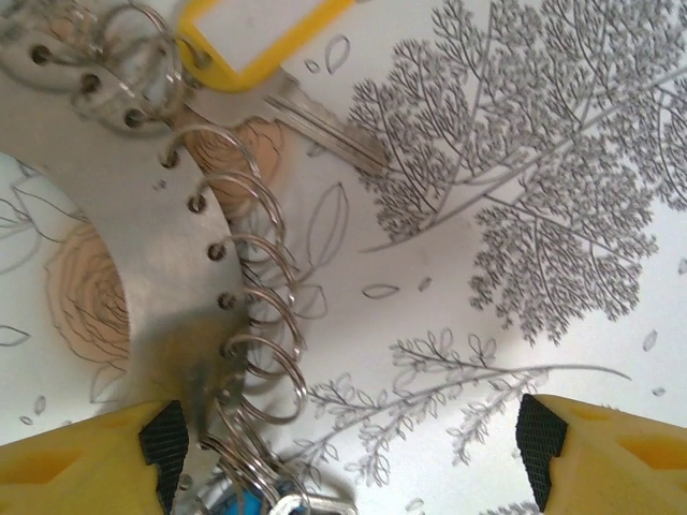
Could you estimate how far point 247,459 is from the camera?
0.343 ft

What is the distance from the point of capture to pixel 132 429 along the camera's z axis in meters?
0.07

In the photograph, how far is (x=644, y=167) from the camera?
107 mm

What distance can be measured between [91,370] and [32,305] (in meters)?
0.02

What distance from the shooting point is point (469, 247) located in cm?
10.5

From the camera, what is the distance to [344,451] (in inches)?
4.24

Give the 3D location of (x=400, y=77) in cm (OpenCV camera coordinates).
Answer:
(1.3, -4.3, 10.0)

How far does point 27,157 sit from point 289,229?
61 mm

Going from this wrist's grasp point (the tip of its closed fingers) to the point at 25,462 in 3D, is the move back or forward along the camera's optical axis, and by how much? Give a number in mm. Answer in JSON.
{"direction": "back", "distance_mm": 26}

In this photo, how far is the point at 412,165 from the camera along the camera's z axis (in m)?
0.10

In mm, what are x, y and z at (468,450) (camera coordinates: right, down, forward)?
(32, 51, 111)

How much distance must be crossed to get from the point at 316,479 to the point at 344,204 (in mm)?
71

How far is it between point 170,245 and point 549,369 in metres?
0.10

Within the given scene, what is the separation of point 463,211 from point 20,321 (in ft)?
0.36

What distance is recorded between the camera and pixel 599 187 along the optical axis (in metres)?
0.11

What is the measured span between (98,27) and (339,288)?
8.1cm

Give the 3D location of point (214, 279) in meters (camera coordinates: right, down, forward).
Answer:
(-0.031, 0.005, 0.098)

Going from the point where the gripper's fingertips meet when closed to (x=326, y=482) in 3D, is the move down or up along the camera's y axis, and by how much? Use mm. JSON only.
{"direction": "down", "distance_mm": 23}

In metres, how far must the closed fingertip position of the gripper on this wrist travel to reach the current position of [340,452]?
0.02

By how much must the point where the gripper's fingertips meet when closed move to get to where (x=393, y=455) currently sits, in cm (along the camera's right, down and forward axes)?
(1.1, 1.6, 1.6)

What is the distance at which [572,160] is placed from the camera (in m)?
0.11

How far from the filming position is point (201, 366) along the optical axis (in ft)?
0.32
